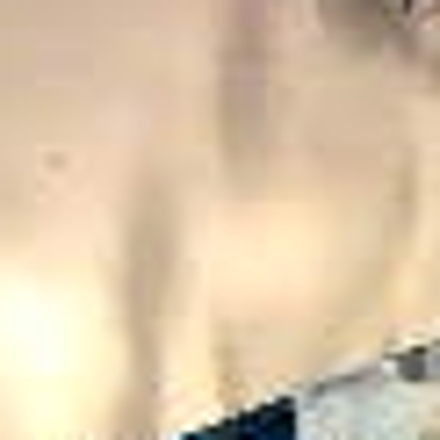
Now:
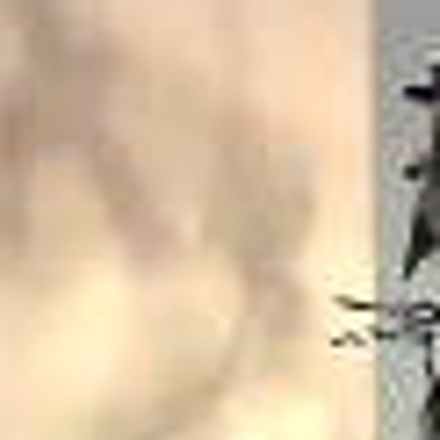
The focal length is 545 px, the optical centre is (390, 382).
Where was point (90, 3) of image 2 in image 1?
out of view
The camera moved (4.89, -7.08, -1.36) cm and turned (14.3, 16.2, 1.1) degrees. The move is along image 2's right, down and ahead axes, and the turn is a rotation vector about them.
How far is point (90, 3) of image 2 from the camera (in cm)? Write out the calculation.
In image 1: out of view, so can't triangulate
Estimated depth ≈ 33.0 cm
